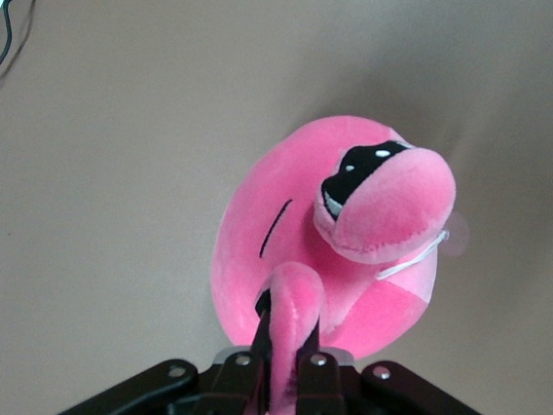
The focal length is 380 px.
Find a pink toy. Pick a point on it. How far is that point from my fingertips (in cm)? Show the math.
Where the fingertips would meet: pixel (290, 347), depth: about 16.4 cm
Pink toy: pixel (334, 220), depth: about 15.8 cm
Forward = object depth - fingertip depth = 15.8 - 16.4 = -0.6 cm
Right of the fingertips: about 1.9 cm
Down from the fingertips: about -5.6 cm
Straight-line distance = sqrt(forward^2 + right^2 + down^2) = sqrt((-0.6)^2 + 1.9^2 + (-5.6)^2) = 5.9 cm
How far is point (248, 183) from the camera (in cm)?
24.2
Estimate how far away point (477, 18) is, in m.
0.347
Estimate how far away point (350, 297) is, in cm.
18.9
